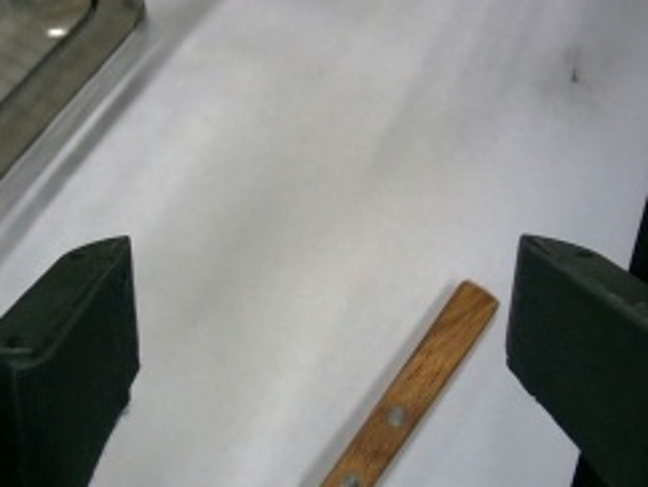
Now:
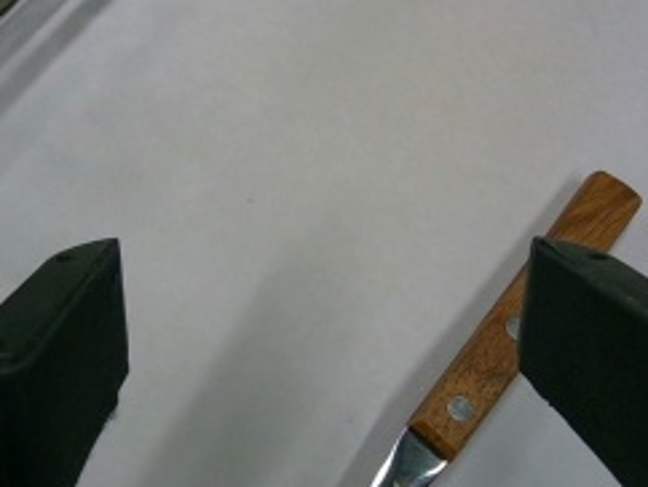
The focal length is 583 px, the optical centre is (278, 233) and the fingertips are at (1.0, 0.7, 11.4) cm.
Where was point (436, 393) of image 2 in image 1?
[335, 470]
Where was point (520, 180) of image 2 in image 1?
[407, 290]
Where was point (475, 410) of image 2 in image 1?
[362, 484]
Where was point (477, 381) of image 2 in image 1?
[364, 460]
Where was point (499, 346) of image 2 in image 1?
[381, 432]
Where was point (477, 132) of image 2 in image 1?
[373, 251]
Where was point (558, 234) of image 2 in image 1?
[431, 336]
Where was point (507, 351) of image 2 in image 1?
[388, 435]
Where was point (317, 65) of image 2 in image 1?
[245, 204]
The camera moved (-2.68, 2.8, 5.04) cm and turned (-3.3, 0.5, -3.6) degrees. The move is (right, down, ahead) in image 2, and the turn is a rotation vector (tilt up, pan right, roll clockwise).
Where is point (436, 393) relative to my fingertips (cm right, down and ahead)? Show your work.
Match in image 1: (335, 470)
Lens distortion: small
Corrected for the turn = (335, 470) rotated by (3.3, -0.5, 3.6) degrees = (315, 434)
Shift in x = 315 − 436 = -121 px
Pixels from centre = 315 − 278 = 37 px
Depth = (focal length × move right − pixels from centre × move ahead) / shift = (583 × (-2.68) − 37 × 5.04) / (-121) = (-1562.44 − 186.48) / (-121) = -1748.92 / (-121) = 14.5 cm
Right of the camera = (x − centre x) × depth / focal length = (436 − 278) × 14.5 / 583 = 3.9 cm
Down from the camera = (y − centre y) × depth / focal length = (393 − 233) × 14.5 / 583 = 4.0 cm
From the fingertips = (right, down, depth) − fingertips = (3.9, 4.0, 14.5) − (1.0, 0.7, 11.4) = (2.9, 3.3, 3.1) cm
Is that point where the fingertips would close? no
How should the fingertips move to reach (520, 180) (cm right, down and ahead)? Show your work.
Match in image 1: (407, 290)
Lens distortion: small
Corrected for the turn = (407, 290) rotated by (3.3, -0.5, 3.6) degrees = (398, 264)
Shift in x = 398 − 520 = -122 px
Pixels from centre = 398 − 278 = 120 px
Depth = (focal length × move right − pixels from centre × move ahead) / shift = (583 × (-2.68) − 120 × 5.04) / (-122) = (-1562.44 − 604.8) / (-122) = -2167.24 / (-122) = 17.8 cm
Right of the camera = (x − centre x) × depth / focal length = (520 − 278) × 17.8 / 583 = 7.4 cm
Down from the camera = (y − centre y) × depth / focal length = (180 − 233) × 17.8 / 583 = -1.6 cm
From the fingertips = (right, down, depth) − fingertips = (7.4, -1.6, 17.8) − (1.0, 0.7, 11.4) = (6.4, -2.3, 6.4) cm
Is that point where the fingertips would close? no
